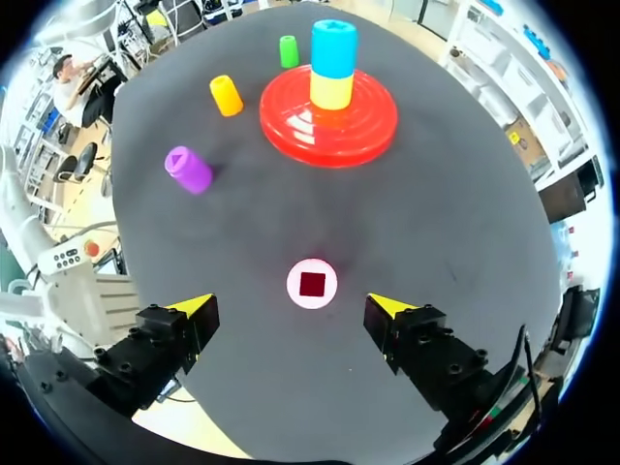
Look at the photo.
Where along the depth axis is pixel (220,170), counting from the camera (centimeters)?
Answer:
21.9 centimeters
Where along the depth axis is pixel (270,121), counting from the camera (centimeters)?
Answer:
20.3 centimeters
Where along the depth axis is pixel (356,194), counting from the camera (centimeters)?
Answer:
20.1 centimeters
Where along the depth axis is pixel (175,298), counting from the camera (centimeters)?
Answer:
19.0 centimeters
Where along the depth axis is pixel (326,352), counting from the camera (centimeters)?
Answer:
16.8 centimeters
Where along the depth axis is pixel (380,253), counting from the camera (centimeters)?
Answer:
18.6 centimeters
